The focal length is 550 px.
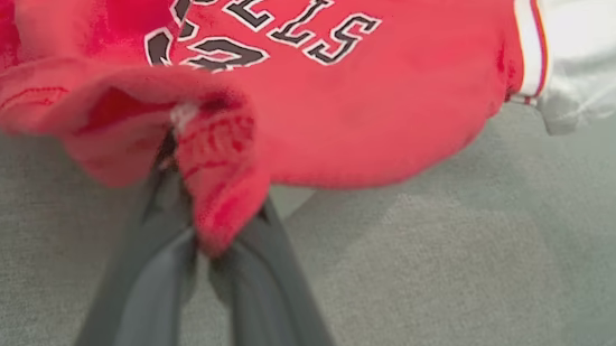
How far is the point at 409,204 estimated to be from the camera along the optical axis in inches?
13.86

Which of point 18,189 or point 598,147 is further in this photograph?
point 598,147

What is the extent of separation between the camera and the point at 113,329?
6.3 cm

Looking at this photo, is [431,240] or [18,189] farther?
[431,240]

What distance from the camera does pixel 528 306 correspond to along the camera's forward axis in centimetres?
38.8

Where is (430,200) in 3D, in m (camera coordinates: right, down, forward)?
(0.073, 0.016, 0.366)

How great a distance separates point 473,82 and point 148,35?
156 mm

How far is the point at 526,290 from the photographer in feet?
1.288

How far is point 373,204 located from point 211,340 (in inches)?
5.46

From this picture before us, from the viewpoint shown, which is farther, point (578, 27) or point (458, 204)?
point (458, 204)

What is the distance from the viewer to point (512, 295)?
1.251 feet

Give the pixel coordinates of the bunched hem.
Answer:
[214, 173]

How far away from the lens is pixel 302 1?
0.343 meters

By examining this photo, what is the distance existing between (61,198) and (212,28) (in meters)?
0.131

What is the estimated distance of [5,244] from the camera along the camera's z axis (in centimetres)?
19.4

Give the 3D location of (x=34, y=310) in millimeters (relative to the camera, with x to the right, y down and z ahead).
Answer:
(-101, 53, 193)

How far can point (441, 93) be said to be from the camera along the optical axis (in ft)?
0.871

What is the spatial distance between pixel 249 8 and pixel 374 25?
73 millimetres
